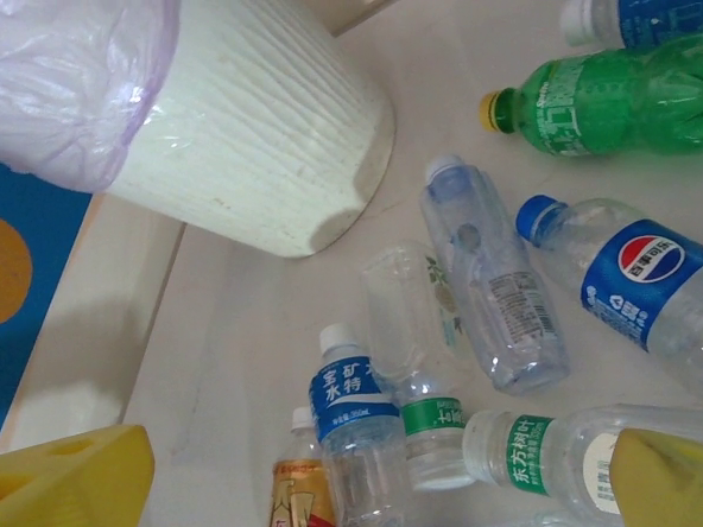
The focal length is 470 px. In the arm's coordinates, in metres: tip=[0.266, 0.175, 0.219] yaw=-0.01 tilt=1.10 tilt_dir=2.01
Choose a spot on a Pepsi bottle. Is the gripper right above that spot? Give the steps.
Pepsi bottle: at (663, 289)
Going straight down, the gripper lands at: (646, 491)
Offset right in the image ≈ 0.039 m
Offset up in the image ≈ 0.079 m
Image right, in the arm's axes = (cos(yaw), sin(yaw)) = (cos(-0.01), sin(-0.01)) = (1.000, -0.010)
Image up, in the arm's axes = (-sin(yaw), cos(yaw)) = (0.010, 1.000)
Move = offset right * image right + offset up * image up = 0.039 * (1.000, -0.010) + 0.079 * (0.010, 1.000) = (0.040, 0.079) m
Goal = tip + move = (0.266, 0.175) + (0.040, 0.079) = (0.306, 0.254) m
Length of the move = sqrt(0.040^2 + 0.079^2) = 0.089 m
Lined up (within 0.02 m)? 0.089 >= 0.02, so no
